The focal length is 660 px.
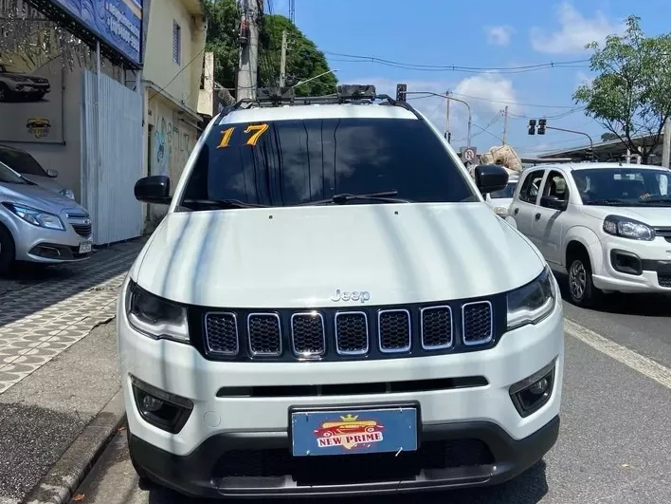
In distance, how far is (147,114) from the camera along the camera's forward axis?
48.4ft

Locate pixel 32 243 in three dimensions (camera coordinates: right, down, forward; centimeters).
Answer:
(-362, -10, 788)

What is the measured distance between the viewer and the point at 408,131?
4.30 m

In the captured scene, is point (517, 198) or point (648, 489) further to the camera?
point (517, 198)

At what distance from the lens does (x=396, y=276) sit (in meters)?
2.64

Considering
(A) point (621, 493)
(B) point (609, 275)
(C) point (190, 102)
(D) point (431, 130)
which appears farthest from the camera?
(C) point (190, 102)

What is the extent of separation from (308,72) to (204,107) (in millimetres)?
27533

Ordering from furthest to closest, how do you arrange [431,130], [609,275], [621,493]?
[609,275] > [431,130] > [621,493]

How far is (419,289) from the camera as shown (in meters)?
2.57

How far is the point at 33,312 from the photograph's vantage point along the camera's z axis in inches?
255

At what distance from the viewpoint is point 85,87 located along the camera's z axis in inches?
420

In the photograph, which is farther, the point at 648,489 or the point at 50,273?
the point at 50,273

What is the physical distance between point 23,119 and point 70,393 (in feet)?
32.3

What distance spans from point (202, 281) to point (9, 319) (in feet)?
14.3

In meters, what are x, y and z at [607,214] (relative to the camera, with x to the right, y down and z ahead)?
(2.92, -0.41, 7.14)

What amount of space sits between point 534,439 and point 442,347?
1.88ft

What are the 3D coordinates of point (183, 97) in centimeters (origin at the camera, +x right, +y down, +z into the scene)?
(-437, -444, 1901)

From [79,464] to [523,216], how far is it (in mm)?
7165

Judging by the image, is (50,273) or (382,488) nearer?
(382,488)

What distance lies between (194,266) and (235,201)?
919mm

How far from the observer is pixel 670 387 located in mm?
4728

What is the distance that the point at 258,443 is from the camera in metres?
2.43

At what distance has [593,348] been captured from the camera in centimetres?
574
